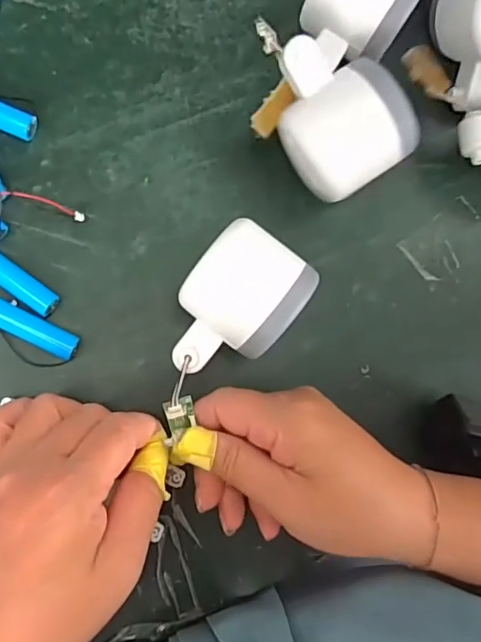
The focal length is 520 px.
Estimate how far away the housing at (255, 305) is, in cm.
28.0
